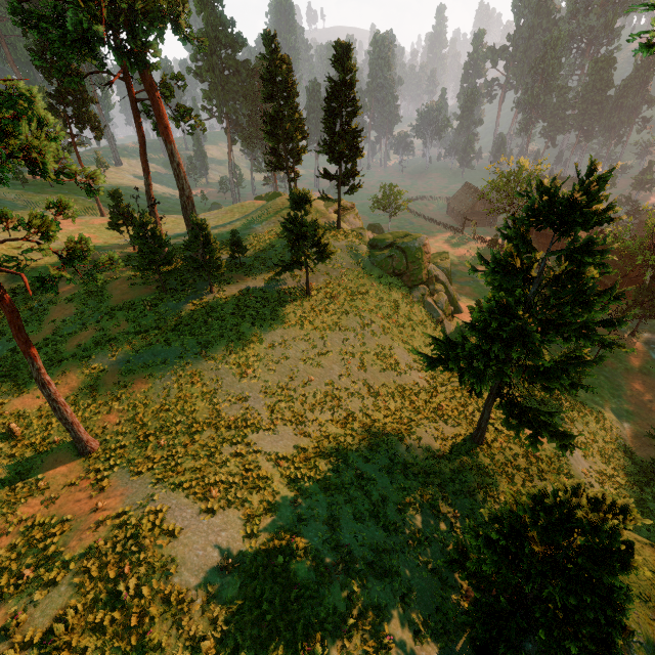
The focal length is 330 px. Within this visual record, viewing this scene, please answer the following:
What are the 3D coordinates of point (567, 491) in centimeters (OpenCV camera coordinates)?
(626, 428, 854)

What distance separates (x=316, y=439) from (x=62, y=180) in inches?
621

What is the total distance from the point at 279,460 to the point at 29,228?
1399 cm

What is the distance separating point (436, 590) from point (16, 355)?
28.5 metres

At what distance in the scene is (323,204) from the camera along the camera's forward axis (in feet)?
145

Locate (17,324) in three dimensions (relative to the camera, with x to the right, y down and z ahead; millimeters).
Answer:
(-12304, -102, 13016)

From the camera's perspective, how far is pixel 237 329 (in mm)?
23906

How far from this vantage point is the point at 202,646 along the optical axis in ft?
28.9

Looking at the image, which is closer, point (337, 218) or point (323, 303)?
point (323, 303)

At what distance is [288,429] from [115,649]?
11.2m

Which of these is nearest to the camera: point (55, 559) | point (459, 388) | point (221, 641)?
point (221, 641)

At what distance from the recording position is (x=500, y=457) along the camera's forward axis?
69.5 feet

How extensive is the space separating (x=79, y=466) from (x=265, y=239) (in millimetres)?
26420

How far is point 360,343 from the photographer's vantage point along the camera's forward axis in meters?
26.9

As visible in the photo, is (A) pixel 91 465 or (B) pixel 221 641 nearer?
(B) pixel 221 641

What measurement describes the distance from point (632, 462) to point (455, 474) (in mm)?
19153

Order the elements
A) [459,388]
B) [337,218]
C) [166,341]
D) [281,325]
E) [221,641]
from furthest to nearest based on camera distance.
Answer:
1. [337,218]
2. [459,388]
3. [281,325]
4. [166,341]
5. [221,641]

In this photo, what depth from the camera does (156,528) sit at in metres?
11.4

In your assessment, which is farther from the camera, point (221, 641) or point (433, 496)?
point (433, 496)

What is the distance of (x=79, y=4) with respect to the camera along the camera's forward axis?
15.9m

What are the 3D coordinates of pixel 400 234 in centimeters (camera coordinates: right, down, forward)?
(744, -942, 3331)

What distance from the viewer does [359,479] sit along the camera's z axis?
1612 centimetres

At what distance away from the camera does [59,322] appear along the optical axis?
24.2 m
